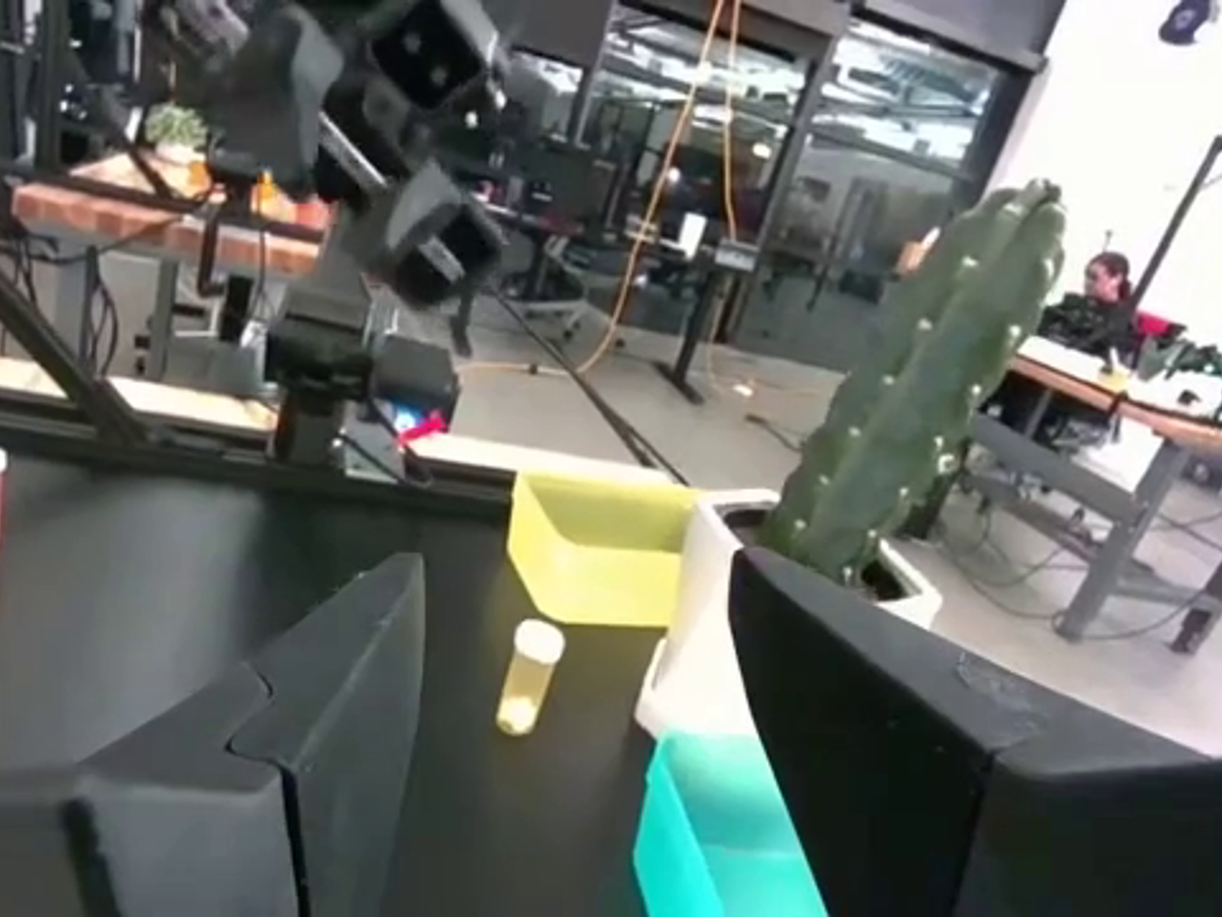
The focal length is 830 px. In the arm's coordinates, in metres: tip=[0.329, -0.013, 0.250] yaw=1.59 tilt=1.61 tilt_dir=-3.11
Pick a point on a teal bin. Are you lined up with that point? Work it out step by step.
Teal bin: at (693, 877)
Going straight down, the gripper lands: below the image
Offset right in the image: about 0.115 m
Offset up in the image: about 0.165 m
Image right, in the arm's axes = (cos(yaw), sin(yaw)) = (cos(1.59), sin(1.59)) = (-0.019, 1.000)
Image up, in the arm's axes = (-sin(yaw), cos(yaw)) = (-1.000, -0.019)
Move = offset right * image right + offset up * image up = 0.115 * (-0.019, 1.000) + 0.165 * (-1.000, -0.019) = (-0.167, 0.112) m
Target = tip + move = (0.329, -0.013) + (-0.167, 0.112) = (0.162, 0.099) m
Distance to move = sqrt((-0.167)^2 + 0.112^2) = 0.201 m
Lined up (within 0.02 m)? 0.201 >= 0.02, so no
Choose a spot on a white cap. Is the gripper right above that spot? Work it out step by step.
White cap: at (540, 640)
Going straight down, the gripper lands: below the image
Offset right in the image: about 0.051 m
Offset up in the image: about 0.300 m
Image right, in the arm's axes = (cos(yaw), sin(yaw)) = (cos(1.59), sin(1.59)) = (-0.019, 1.000)
Image up, in the arm's axes = (-sin(yaw), cos(yaw)) = (-1.000, -0.019)
Move = offset right * image right + offset up * image up = 0.051 * (-0.019, 1.000) + 0.300 * (-1.000, -0.019) = (-0.301, 0.045) m
Target = tip + move = (0.329, -0.013) + (-0.301, 0.045) = (0.028, 0.032) m
Distance to move = sqrt((-0.301)^2 + 0.045^2) = 0.304 m
Lined up (within 0.02 m)? 0.304 >= 0.02, so no
